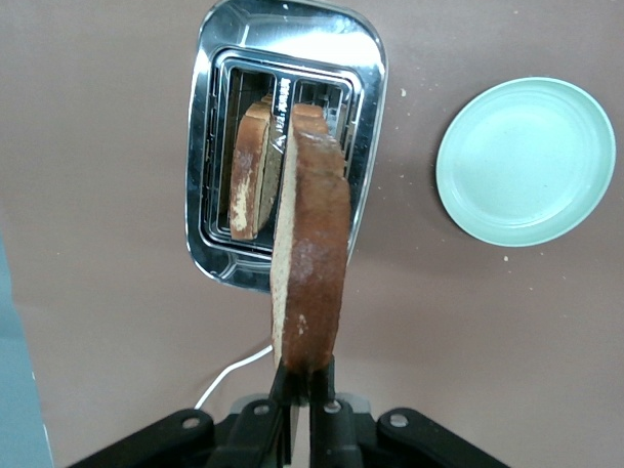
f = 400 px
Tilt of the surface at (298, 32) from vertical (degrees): 89
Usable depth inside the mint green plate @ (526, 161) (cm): 2.0
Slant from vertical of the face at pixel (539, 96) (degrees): 66
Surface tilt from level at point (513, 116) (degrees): 3
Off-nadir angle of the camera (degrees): 22
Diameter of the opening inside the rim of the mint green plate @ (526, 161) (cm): 18.9
